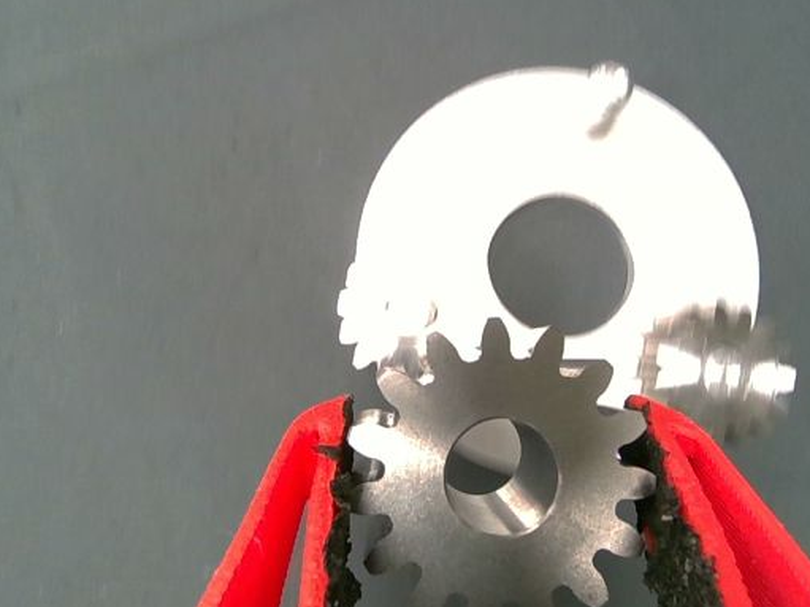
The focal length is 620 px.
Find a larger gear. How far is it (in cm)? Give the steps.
Location: (512, 542)
Edge pixels: (356, 504), (619, 459)
Size in pixels = √((619 − 356)² + (504 − 459)²) = 267 px
Real size ≈ 3.5 cm
Distance from the camera = focal length × real size ÷ size in pixels = 620 × 3.5 ÷ 267 = 8.1 cm
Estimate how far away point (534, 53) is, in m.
0.228
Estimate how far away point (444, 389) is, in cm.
8.3
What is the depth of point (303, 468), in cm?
7.9
